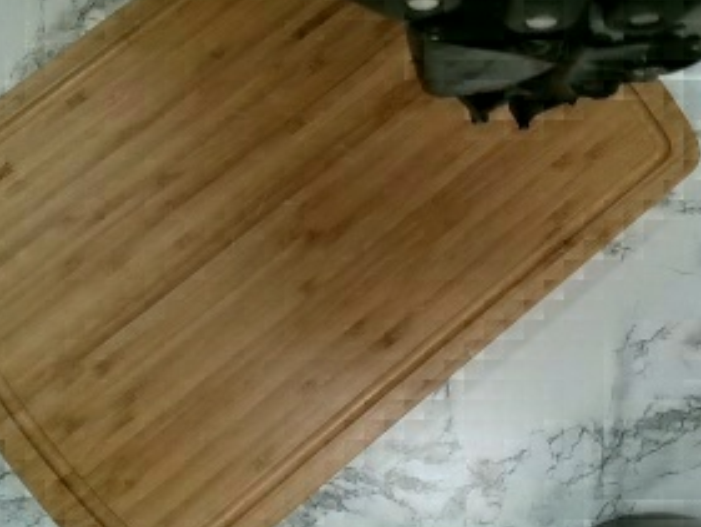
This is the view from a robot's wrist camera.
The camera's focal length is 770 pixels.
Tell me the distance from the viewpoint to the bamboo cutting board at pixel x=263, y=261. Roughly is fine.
It's roughly 44 centimeters from the lens.

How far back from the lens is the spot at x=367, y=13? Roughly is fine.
Its depth is about 46 centimeters.

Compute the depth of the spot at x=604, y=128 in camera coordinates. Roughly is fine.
Its depth is about 44 centimeters.

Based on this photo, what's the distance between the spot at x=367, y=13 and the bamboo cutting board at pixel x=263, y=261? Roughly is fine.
Estimated: 16 centimeters.

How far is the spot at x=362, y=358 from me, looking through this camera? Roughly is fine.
Somewhere near 43 centimeters.

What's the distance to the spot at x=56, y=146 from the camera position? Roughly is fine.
I'd say 46 centimeters.

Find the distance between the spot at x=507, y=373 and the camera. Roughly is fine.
44 centimeters from the camera.

